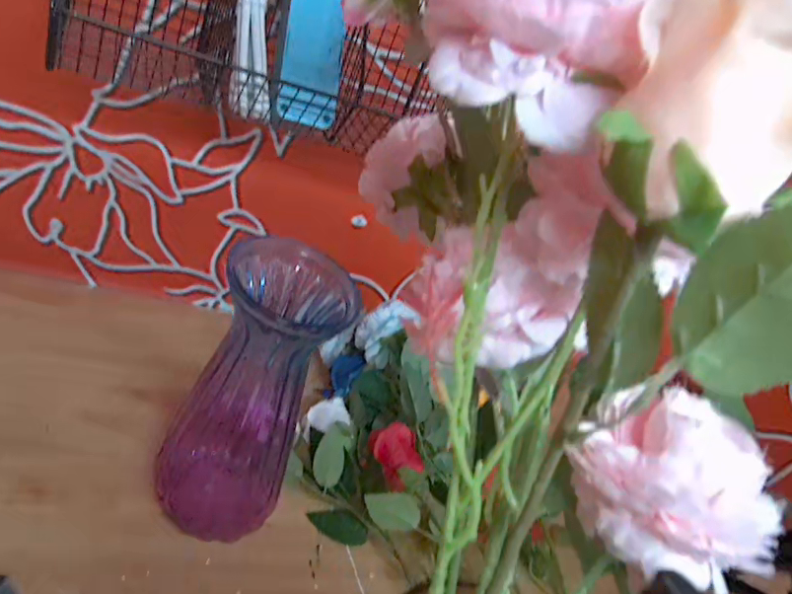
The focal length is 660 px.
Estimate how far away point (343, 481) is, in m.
0.599
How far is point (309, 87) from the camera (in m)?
0.537
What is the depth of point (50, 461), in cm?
54.1
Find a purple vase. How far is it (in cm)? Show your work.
Location: (294, 293)
Edges: (203, 539), (307, 247)
Size in the image = √((307 − 203)² + (539 − 247)²) = 310 px
Real size ≈ 23.1 cm
Depth = focal length × real size ÷ size in the image = 660 × 23.1 ÷ 310 = 49.2 cm
